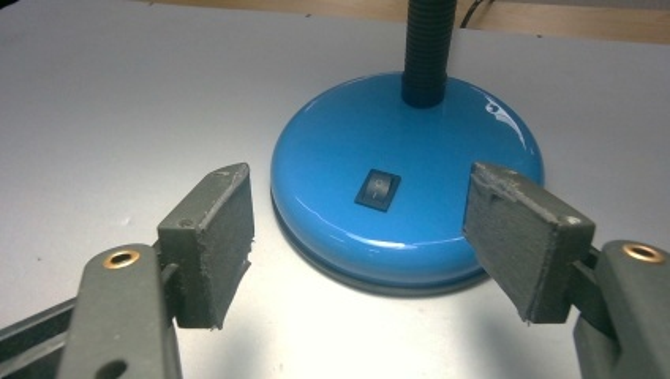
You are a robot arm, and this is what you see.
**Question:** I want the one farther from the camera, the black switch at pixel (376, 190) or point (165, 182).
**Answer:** Point (165, 182), by depth.

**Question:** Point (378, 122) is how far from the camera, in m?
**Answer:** The camera is 0.188 meters from point (378, 122).

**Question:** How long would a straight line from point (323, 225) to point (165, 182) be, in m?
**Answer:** The distance is about 0.116 meters.

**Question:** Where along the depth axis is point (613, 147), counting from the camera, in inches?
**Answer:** It's roughly 7.6 inches from the lens.

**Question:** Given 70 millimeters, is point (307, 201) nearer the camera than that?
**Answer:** No.

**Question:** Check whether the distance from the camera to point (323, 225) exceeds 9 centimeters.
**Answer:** Yes.

